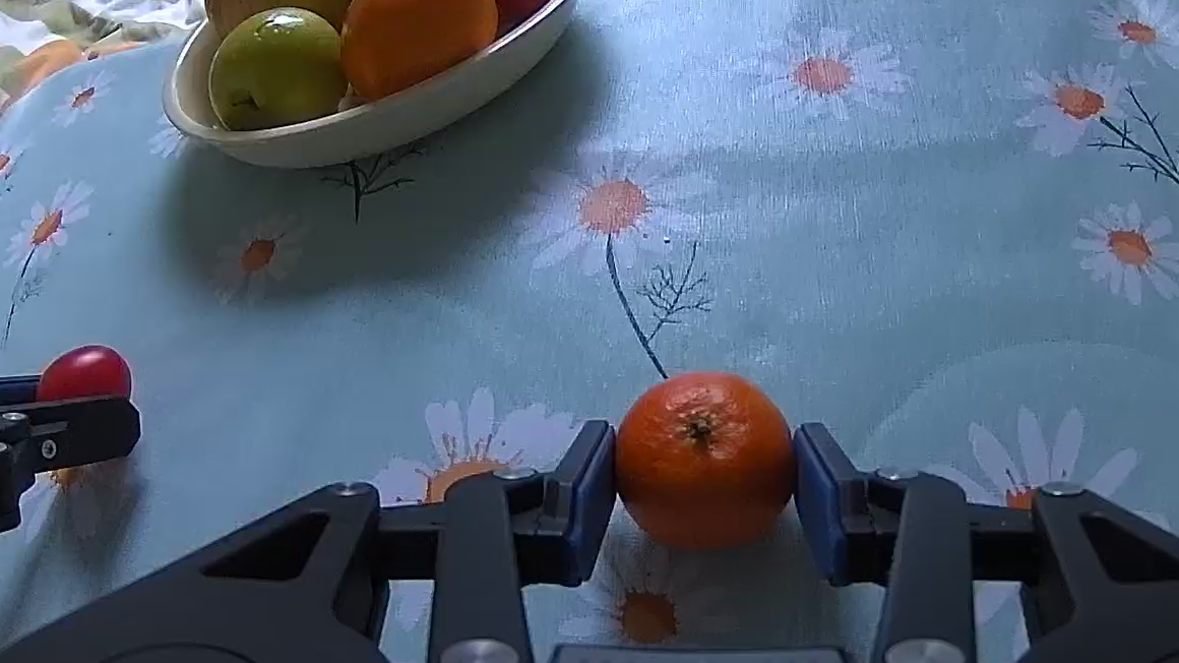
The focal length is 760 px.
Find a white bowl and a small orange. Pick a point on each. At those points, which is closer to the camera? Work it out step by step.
White bowl: pixel (398, 119), depth: about 23.6 cm
Small orange: pixel (703, 449), depth: about 12.9 cm
Comparison: 12.9 < 23.6
Answer: small orange
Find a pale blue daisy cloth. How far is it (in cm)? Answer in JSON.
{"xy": [1003, 216], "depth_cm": 22.1}
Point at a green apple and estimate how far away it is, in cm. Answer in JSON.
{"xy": [274, 73], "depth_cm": 23.3}
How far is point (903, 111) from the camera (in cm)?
25.7
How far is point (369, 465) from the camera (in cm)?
18.1
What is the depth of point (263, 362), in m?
0.206
